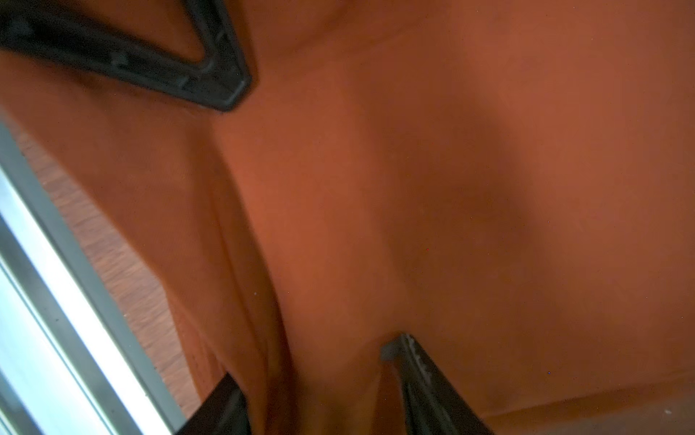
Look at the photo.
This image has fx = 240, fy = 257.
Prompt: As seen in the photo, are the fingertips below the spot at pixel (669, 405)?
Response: No.

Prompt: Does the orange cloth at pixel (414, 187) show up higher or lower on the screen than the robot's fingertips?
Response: Higher.

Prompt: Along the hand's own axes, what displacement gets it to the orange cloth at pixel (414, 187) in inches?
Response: Right: 1.1 inches, then up: 2.2 inches, then forward: 0.9 inches.

